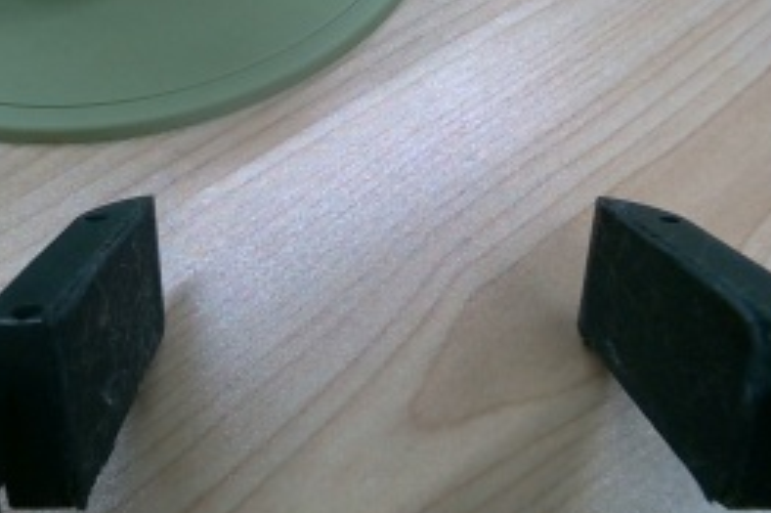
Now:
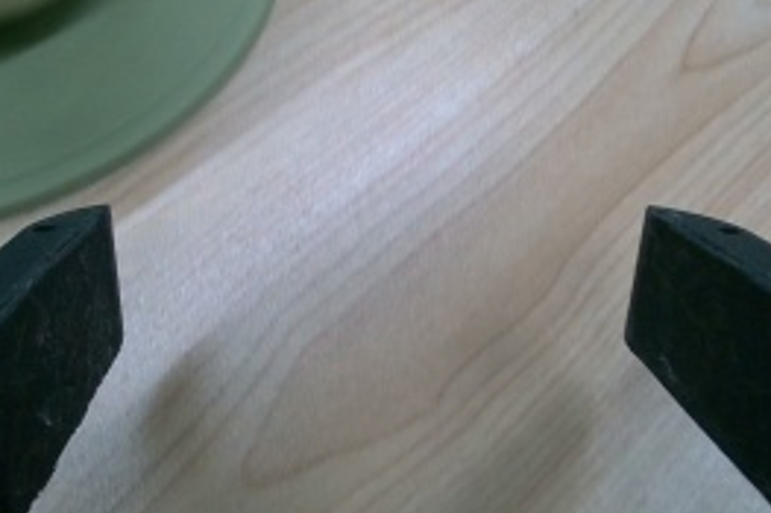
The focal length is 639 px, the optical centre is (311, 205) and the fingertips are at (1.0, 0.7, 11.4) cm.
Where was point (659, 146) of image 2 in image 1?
out of view
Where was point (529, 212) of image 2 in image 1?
[708, 180]
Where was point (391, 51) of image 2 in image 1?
[555, 6]
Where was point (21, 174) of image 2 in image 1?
[175, 89]
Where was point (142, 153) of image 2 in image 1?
[298, 82]
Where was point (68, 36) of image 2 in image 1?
out of view
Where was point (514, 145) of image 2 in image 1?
[690, 111]
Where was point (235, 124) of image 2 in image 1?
[395, 62]
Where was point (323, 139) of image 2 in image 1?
[487, 86]
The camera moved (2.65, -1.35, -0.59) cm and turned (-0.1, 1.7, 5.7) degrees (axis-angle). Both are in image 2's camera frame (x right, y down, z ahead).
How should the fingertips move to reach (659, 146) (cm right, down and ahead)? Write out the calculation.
Same point in image 1: out of view, so can't triangulate
Depth ~ 13.3 cm
Right of the camera = (x - centre x) * depth / focal length = (659 - 311) * 13.3 / 639 = 7.2 cm
Down from the camera = (y - centre y) * depth / focal length = (146 - 205) * 13.3 / 639 = -1.2 cm
Offset = (right, down, depth) - fingertips = (7.2, -1.2, 13.3) - (1.0, 0.7, 11.4) = (6.2, -1.9, 1.9) cm
Would closing now pinch that exact spot? no
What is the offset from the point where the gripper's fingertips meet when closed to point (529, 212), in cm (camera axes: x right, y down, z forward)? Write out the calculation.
Same point in image 1: (708, 180)
Lens distortion: small
With the camera's turn undone = (708, 180) rotated by (0.1, -1.7, -5.7) degrees = (678, 142)
Shift in x = 678 - 529 = 149 px
Pixels from centre = 678 - 311 = 367 px
Depth = (focal length * move right - pixels from centre * move ahead) / shift = (639 * 2.65 - 367 * (-0.59)) / 149 = (1693.35 - (-216.53)) / 149 = 1909.88 / 149 = 12.8 cm
Right of the camera = (x - centre x) * depth / focal length = (529 - 311) * 12.8 / 639 = 4.4 cm
Down from the camera = (y - centre y) * depth / focal length = (212 - 205) * 12.8 / 639 = 0.1 cm
Offset = (right, down, depth) - fingertips = (4.4, 0.1, 12.8) - (1.0, 0.7, 11.4) = (3.4, -0.6, 1.4) cm
Would closing now pinch that exact spot? no
